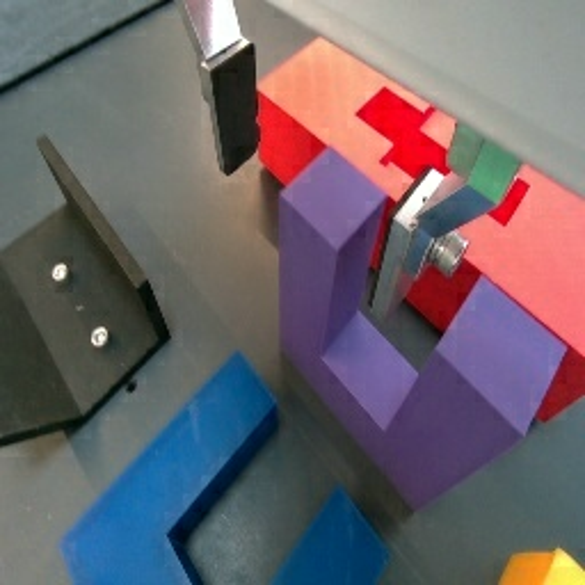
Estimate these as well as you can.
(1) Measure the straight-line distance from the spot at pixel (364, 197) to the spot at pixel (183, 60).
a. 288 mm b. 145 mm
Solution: a
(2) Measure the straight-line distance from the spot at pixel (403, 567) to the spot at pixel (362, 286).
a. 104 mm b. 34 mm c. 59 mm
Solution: a
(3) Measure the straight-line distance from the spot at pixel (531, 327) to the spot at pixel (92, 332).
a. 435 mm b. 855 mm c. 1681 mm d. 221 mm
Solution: d
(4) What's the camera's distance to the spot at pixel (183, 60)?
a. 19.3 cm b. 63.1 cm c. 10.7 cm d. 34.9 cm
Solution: d
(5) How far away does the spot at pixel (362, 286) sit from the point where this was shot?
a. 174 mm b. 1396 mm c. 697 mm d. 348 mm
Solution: a
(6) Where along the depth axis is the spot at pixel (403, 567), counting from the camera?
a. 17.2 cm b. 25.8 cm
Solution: a
